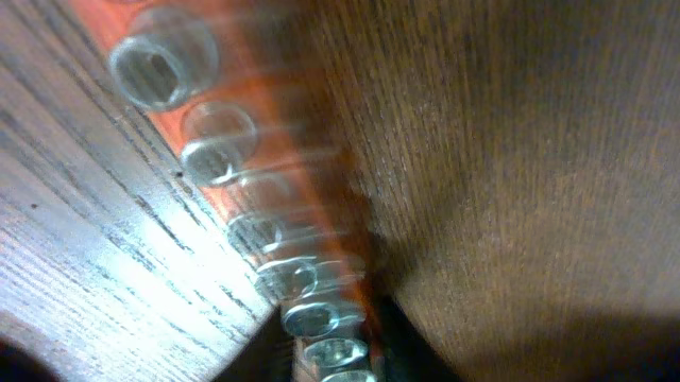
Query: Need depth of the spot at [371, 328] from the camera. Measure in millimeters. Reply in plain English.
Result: The depth of the spot at [371, 328] is 85 millimeters.
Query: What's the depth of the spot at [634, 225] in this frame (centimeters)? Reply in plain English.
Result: The spot at [634, 225] appears at a camera distance of 9.8 centimeters.
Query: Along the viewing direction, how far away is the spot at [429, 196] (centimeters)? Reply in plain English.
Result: The spot at [429, 196] sits 8.2 centimeters from the camera.
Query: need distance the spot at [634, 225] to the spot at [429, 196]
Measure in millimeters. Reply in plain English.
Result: The spot at [634, 225] and the spot at [429, 196] sit about 66 millimeters from each other.
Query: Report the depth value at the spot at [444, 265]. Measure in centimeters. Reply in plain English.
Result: The spot at [444, 265] is at a depth of 9.8 centimeters.
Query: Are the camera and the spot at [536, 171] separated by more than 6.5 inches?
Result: no
